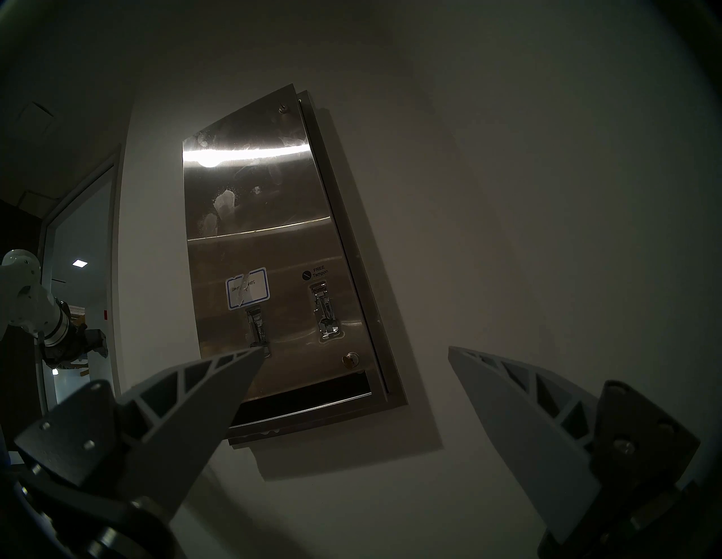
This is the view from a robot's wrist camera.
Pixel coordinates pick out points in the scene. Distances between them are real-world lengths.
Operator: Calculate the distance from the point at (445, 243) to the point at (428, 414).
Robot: Around 27.3cm
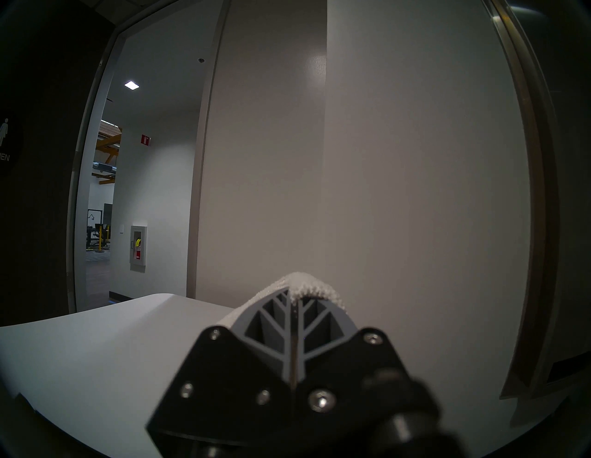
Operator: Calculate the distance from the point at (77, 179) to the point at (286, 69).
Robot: Around 121.3cm
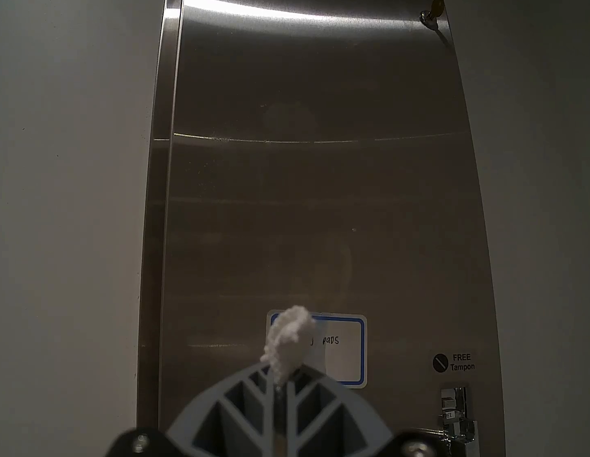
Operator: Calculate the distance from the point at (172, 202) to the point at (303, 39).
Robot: Around 22.0cm
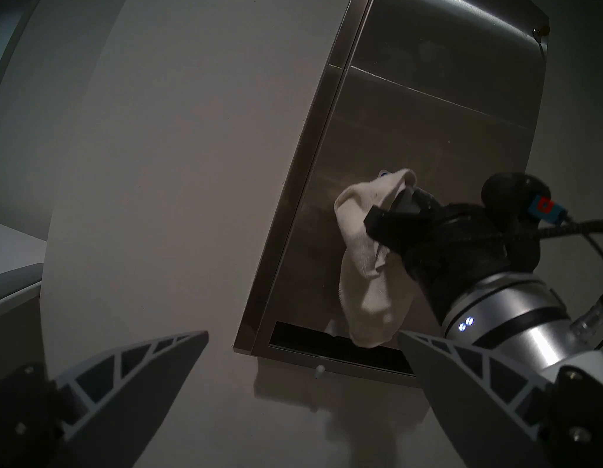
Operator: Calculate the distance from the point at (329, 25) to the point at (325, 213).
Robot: Around 27.0cm
